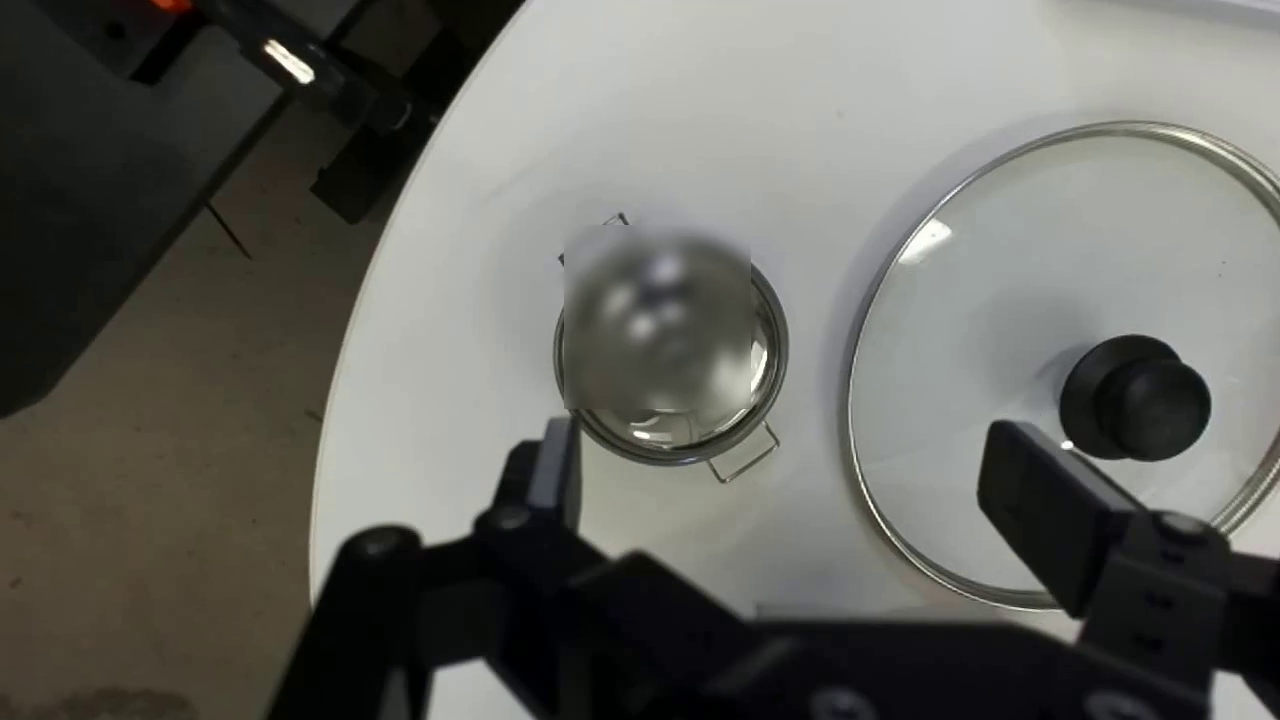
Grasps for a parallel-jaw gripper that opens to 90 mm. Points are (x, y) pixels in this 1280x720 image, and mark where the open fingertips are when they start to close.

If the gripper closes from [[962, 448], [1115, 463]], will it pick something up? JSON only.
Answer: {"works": false, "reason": "slips"}

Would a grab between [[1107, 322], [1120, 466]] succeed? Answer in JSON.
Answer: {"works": true}

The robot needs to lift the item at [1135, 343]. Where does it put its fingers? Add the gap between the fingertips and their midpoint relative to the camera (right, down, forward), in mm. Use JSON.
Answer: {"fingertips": [[1105, 307], [1132, 475]], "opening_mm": 88, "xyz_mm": [226, 15, 348]}

